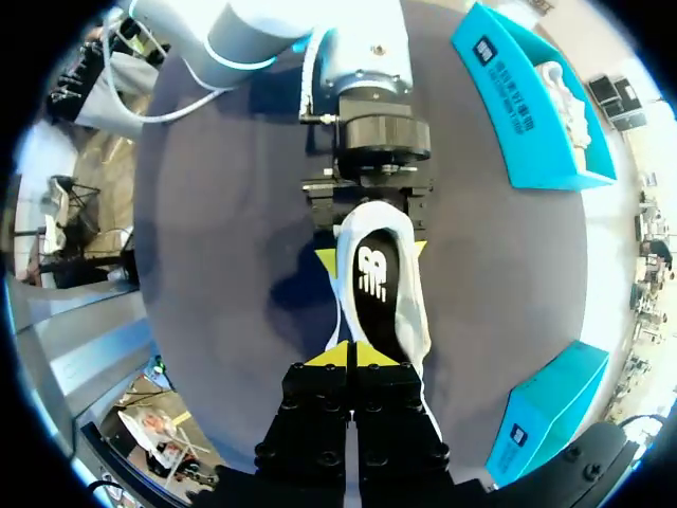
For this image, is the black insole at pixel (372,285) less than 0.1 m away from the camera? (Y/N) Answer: N
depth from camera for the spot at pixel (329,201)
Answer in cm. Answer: About 20.9 cm
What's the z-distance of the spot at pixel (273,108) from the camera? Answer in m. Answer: About 0.248 m
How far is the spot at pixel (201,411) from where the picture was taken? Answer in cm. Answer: About 26.0 cm
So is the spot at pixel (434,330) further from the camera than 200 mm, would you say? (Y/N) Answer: Y
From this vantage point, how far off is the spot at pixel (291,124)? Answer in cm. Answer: About 25.3 cm
